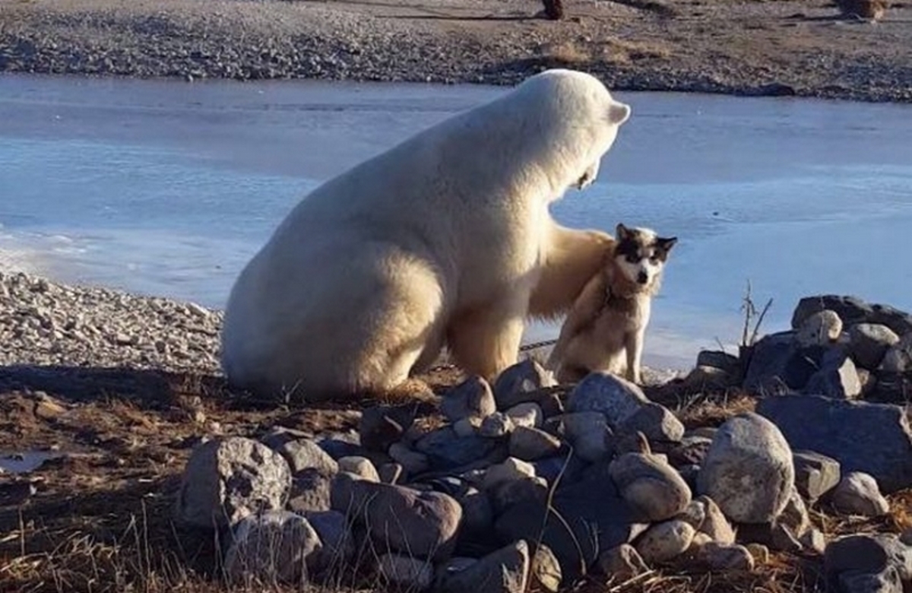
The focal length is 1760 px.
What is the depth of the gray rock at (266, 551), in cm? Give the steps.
Endpoints: (227, 549), (322, 548)
True span ≈ 25.4 cm
Span in pixels = √((322 − 227)² + (549 − 548)²) = 95 px
Distance = focal length × true span / span in pixels = 1760 × 25.4 / 95 = 470.6 cm
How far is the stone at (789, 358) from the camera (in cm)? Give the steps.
Endpoints: (748, 363), (821, 363)
True span ≈ 30.5 cm
Span in pixels = 821 − 748 = 73 px
Distance = focal length × true span / span in pixels = 1760 × 30.5 / 73 = 735.3 cm
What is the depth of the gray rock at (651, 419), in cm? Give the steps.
Endpoints: (625, 418), (682, 437)
True span ≈ 19.3 cm
Span in pixels = √((682 − 625)² + (437 − 418)²) = 60 px
Distance = focal length × true span / span in pixels = 1760 × 19.3 / 60 = 566.1 cm
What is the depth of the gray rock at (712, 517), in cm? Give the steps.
Endpoints: (694, 499), (728, 544)
True span ≈ 16.6 cm
Span in pixels = √((728 − 694)² + (544 − 499)²) = 56 px
Distance = focal length × true span / span in pixels = 1760 × 16.6 / 56 = 521.7 cm
